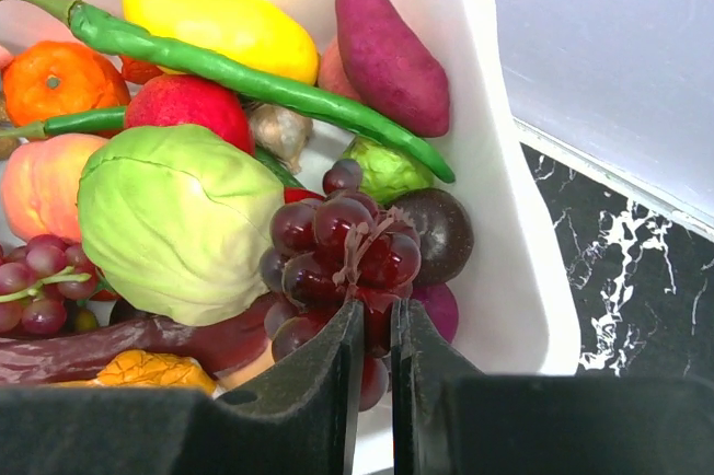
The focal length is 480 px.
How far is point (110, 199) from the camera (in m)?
0.19
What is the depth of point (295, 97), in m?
0.29
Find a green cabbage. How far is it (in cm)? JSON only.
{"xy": [180, 198], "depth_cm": 19.7}
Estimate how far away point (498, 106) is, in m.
0.25
